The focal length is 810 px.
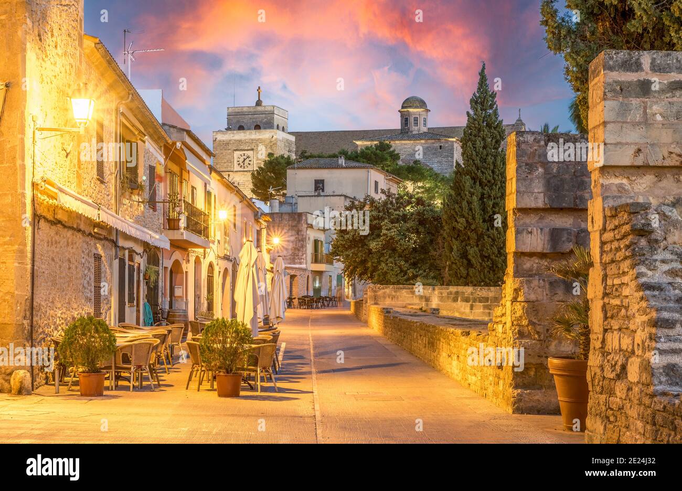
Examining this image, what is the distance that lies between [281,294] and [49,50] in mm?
12523

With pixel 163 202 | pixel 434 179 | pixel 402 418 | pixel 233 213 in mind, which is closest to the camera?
pixel 402 418

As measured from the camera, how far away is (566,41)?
15336mm

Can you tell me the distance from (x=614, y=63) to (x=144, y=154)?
49.3 feet

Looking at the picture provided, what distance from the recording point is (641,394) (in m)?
6.64

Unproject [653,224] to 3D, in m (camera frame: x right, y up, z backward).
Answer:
(2.65, 0.18, -6.90)

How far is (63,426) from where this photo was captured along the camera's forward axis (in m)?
8.50

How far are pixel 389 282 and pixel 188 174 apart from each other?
44.0ft

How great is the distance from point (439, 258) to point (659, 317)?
31.9 m

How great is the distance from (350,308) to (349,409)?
3857 centimetres

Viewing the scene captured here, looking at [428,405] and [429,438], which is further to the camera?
[428,405]

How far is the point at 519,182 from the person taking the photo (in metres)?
11.0

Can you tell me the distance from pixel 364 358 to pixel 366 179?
54894mm

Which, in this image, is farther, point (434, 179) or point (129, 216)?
point (434, 179)

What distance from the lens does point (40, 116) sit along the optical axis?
12.2 metres

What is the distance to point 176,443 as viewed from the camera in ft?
25.3

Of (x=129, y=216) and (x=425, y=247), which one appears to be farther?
(x=425, y=247)

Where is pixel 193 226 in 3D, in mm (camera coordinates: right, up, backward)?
(-4848, 614, -26812)

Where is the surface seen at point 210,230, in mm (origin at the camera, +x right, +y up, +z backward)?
(-5176, 615, -32312)

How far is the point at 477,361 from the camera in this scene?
39.9ft

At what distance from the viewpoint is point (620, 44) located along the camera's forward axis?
1400 centimetres

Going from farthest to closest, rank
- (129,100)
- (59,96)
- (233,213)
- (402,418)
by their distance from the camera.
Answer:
(233,213) → (129,100) → (59,96) → (402,418)

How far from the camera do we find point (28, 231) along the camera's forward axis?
11508mm
